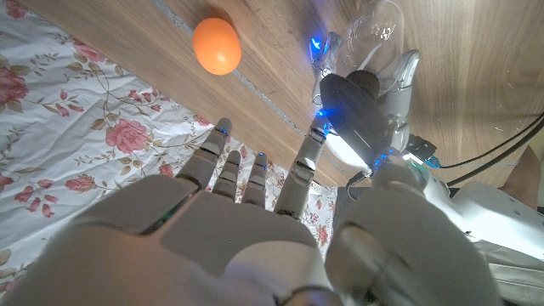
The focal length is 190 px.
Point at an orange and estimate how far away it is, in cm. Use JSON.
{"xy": [216, 42], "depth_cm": 27.6}
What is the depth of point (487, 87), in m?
0.32
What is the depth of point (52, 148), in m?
0.37
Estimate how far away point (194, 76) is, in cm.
43.9
